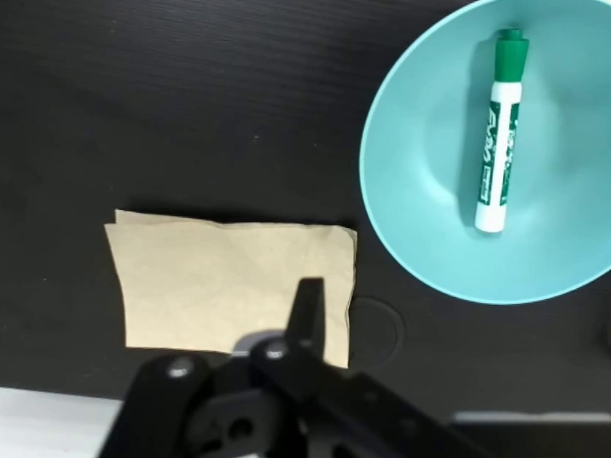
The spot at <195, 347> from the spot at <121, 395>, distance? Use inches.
I get 3.1 inches.
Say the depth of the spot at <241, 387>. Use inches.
The spot at <241, 387> sits about 4.5 inches away.
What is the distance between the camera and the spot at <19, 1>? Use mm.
Somewhere near 317 millimetres.
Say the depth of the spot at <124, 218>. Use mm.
The camera is 366 millimetres from the spot at <124, 218>.
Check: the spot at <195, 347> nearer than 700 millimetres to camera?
Yes
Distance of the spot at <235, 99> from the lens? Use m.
Approximately 0.330 metres.
